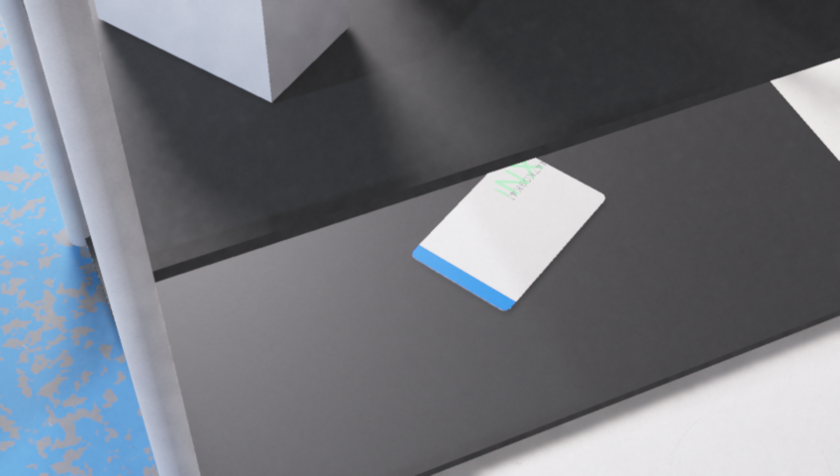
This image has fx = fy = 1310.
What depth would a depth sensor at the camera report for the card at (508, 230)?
61.5 cm
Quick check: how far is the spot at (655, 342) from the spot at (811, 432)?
7.5 cm
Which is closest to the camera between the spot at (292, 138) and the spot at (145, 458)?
the spot at (292, 138)
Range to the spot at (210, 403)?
55.4 cm
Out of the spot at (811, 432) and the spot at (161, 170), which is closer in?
the spot at (161, 170)
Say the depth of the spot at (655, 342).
57.7 cm
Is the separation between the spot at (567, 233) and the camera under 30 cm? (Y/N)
N
